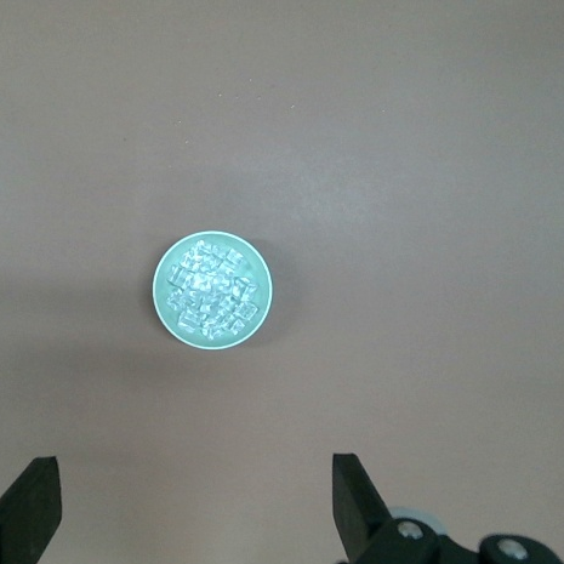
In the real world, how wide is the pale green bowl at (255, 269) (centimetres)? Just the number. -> 13.7
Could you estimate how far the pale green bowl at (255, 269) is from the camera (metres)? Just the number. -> 0.558
